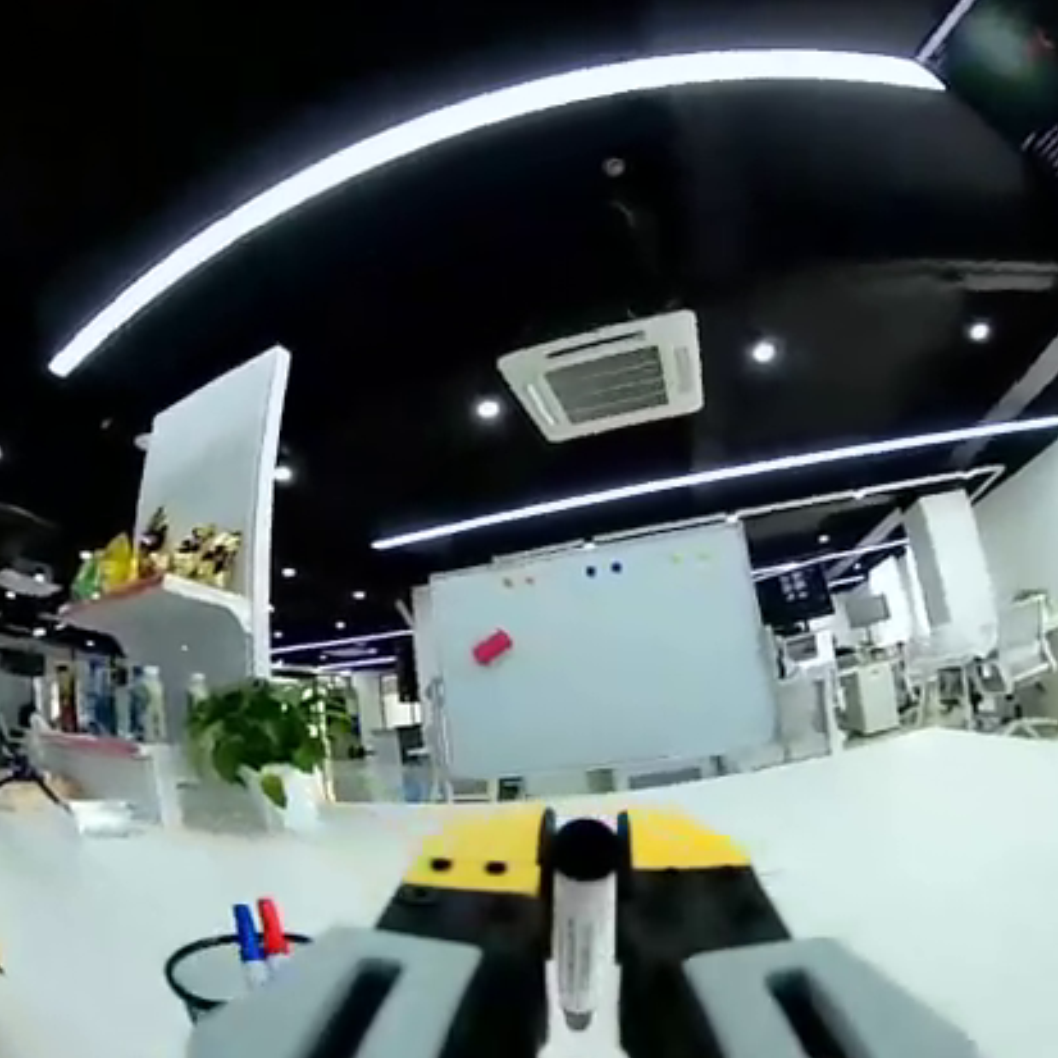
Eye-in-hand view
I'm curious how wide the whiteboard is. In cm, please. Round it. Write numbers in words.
Fifty-eight centimetres.
